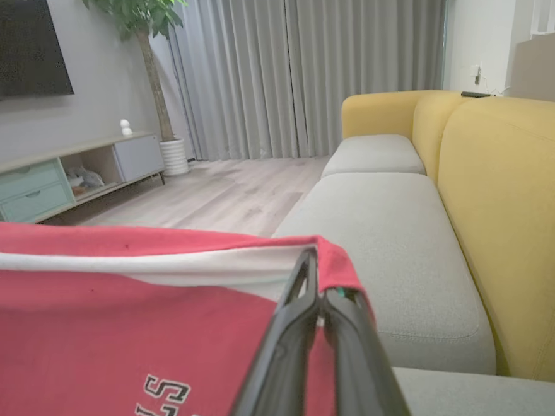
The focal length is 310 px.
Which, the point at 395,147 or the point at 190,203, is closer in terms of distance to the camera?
the point at 395,147

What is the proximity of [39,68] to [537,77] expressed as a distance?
2.954 m

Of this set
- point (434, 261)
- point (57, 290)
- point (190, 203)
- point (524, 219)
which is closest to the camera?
point (57, 290)

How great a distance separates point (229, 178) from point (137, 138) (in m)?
0.819

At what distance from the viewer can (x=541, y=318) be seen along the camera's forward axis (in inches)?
17.25

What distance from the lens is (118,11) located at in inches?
114.27

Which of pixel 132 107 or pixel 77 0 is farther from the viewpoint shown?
pixel 132 107

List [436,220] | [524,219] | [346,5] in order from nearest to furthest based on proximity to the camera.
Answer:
[524,219], [436,220], [346,5]

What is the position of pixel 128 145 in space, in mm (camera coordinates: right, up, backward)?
(-1191, 499, -2713)

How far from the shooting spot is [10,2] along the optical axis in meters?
2.193

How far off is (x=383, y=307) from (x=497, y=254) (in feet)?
0.922

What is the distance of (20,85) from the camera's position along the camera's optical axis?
2.253m

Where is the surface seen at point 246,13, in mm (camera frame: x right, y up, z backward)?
(-302, 1998, -3390)

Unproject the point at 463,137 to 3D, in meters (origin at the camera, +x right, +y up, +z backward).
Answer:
(0.626, 0.243, -0.995)

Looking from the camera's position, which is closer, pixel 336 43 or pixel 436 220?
pixel 436 220

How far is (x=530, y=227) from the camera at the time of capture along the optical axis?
482 mm

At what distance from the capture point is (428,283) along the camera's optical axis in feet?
2.048

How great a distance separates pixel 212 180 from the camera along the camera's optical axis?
3118 millimetres

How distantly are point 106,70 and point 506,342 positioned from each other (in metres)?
3.440

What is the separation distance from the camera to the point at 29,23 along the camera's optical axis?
231.0 cm

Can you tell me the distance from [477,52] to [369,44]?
1.515 m

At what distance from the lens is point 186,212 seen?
2341 millimetres

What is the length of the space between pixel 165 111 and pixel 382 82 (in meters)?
2.207
